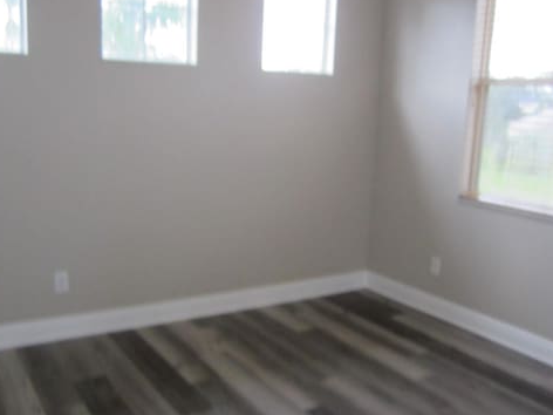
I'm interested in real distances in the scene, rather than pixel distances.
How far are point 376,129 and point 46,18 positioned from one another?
238 cm

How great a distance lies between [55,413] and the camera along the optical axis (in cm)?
287

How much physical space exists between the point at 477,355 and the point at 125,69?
103 inches

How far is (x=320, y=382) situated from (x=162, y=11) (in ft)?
7.54

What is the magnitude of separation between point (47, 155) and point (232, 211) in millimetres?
1209

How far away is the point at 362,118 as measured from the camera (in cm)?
463

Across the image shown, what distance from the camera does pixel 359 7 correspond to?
14.6 ft

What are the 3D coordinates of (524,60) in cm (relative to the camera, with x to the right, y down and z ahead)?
(144, -85, 363)

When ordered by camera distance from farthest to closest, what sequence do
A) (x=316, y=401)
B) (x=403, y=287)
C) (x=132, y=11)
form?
1. (x=403, y=287)
2. (x=132, y=11)
3. (x=316, y=401)

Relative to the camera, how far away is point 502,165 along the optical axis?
383 cm

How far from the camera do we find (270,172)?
427cm

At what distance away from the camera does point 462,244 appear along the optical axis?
4.06 m

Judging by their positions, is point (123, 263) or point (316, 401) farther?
point (123, 263)

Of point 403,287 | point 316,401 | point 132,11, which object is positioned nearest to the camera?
point 316,401

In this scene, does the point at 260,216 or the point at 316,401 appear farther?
the point at 260,216

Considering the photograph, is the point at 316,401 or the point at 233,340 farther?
the point at 233,340

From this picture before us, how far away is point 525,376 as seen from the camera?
3354 millimetres

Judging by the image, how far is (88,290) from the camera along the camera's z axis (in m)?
3.75

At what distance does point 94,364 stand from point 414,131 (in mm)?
2561

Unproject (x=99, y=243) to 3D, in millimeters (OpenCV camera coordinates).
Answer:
(-1035, 210, 3734)

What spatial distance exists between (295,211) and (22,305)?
1.86 m

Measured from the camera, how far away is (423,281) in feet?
14.4

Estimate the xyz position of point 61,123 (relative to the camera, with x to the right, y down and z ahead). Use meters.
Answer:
(-1.17, -0.45, 3.51)
